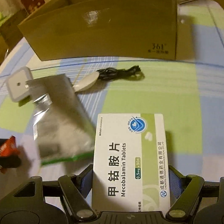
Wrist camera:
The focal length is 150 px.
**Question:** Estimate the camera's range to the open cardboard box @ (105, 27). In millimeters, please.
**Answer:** 247mm or so.

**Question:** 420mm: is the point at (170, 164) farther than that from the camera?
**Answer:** no

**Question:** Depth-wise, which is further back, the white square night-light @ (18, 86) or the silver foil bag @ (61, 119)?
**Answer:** The white square night-light sits farther back.

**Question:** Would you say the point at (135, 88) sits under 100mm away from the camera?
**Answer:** no

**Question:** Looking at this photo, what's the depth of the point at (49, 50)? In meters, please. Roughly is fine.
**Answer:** 0.34m or so.

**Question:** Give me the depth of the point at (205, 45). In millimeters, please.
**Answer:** 272mm from the camera.

